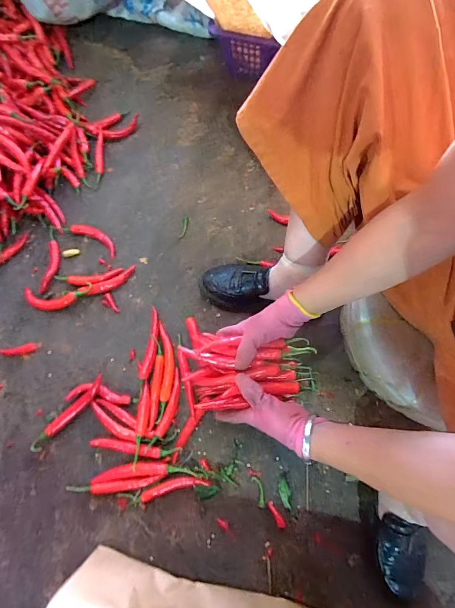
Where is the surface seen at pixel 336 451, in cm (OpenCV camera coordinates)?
(13.3, 17.9, 40.7)

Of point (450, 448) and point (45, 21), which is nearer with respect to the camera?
point (450, 448)

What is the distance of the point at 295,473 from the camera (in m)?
0.584

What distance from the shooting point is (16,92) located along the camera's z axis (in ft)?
2.505

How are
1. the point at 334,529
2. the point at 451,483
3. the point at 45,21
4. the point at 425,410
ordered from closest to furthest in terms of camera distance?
the point at 451,483, the point at 425,410, the point at 334,529, the point at 45,21

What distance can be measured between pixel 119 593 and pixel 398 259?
0.565m

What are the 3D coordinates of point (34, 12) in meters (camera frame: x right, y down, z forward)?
(-0.500, -0.755, 0.865)

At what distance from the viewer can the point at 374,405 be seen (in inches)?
24.15

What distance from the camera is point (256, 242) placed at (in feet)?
2.400

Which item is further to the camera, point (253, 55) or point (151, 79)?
point (151, 79)

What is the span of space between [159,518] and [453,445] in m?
0.474

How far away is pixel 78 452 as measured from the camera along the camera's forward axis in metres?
0.597

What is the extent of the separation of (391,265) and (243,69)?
2.391 ft

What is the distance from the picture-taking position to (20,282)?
71.2cm

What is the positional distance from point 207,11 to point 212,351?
758mm

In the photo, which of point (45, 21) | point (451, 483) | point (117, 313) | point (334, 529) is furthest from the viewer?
point (45, 21)

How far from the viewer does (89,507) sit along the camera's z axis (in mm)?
576

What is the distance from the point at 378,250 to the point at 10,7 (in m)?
1.114

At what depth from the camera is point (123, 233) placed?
756 millimetres

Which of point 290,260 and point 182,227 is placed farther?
point 182,227

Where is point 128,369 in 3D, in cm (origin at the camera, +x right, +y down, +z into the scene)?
(-19.4, 12.8, 65.1)

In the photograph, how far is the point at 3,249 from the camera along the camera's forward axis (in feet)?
2.369

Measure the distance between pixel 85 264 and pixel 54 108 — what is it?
411 millimetres
